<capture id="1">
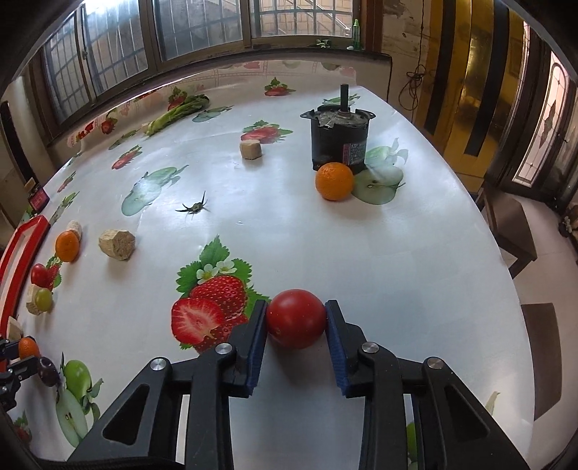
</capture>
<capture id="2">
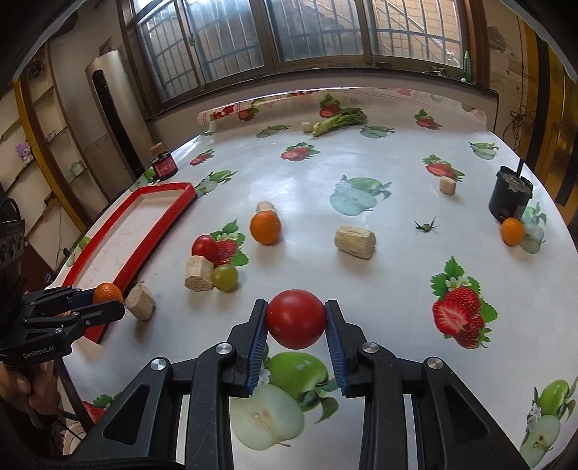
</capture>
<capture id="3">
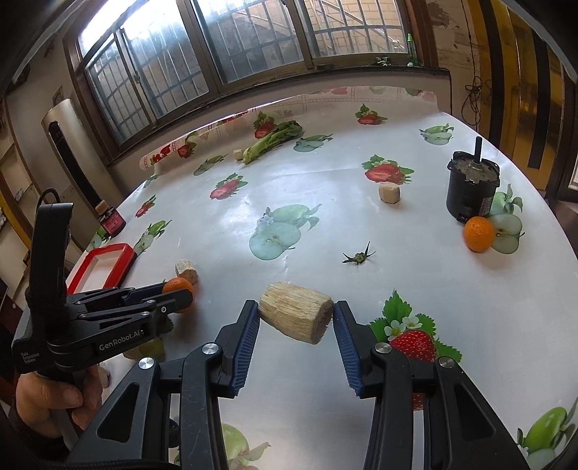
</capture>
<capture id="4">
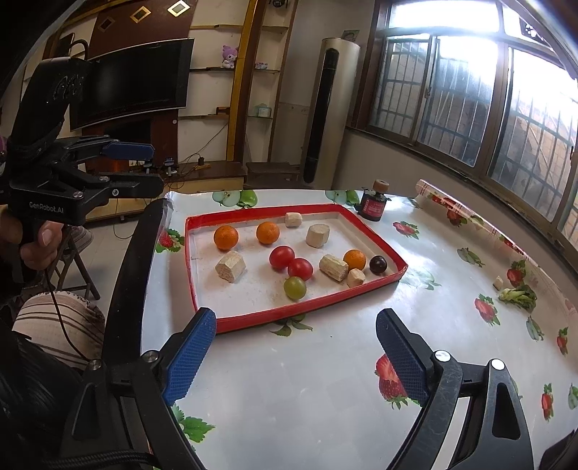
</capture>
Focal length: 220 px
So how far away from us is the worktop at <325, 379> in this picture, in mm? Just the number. 188
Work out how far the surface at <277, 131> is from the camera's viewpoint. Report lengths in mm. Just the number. 2018
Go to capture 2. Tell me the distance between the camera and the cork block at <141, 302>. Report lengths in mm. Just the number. 194
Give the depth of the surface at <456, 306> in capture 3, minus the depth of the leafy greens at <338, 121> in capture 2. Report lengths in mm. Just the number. -305
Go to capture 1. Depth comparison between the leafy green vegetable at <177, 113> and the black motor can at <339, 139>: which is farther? leafy green vegetable
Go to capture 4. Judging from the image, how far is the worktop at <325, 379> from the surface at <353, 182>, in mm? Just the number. 2126
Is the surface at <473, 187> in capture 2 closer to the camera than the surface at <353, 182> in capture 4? Yes.
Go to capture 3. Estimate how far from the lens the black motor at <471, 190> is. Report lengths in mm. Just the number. 163
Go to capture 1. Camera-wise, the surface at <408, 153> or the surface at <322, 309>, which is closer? surface at <322, 309>
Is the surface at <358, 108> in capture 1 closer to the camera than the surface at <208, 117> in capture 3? Yes.
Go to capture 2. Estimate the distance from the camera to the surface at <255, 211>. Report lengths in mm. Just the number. 296
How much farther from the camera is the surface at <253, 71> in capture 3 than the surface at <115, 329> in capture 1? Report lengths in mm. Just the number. 972
